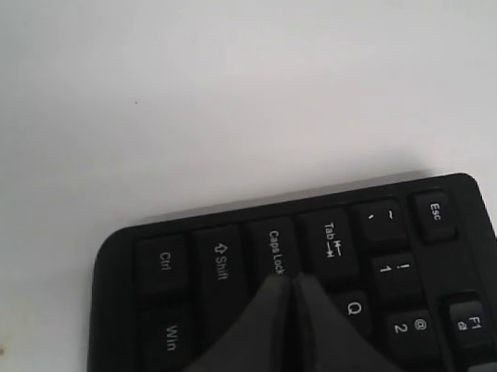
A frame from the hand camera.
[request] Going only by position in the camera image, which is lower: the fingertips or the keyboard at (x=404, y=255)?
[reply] the fingertips
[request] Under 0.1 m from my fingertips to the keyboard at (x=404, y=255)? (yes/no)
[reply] yes
